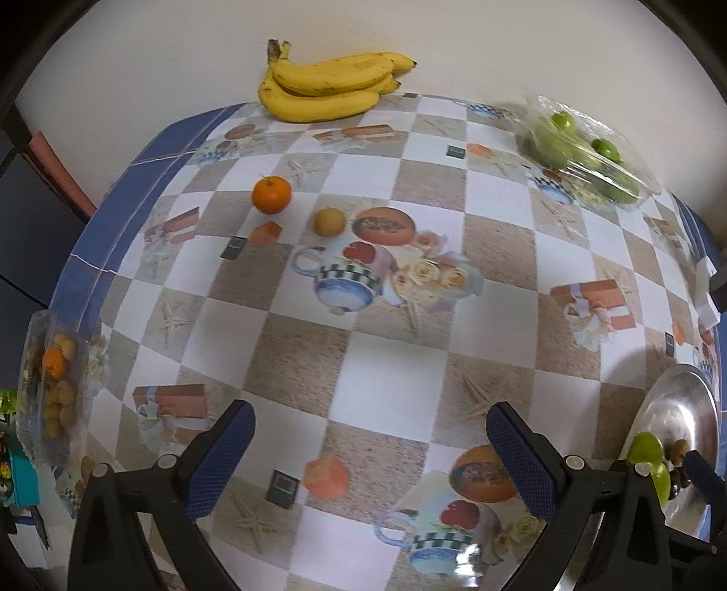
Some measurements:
What's the grasp width for the small yellow fruit at pixel (329,222)?

approx. 1.0 inches

Estimate the camera's range to the small yellow fruit at pixel (329,222).

approx. 8.1 inches

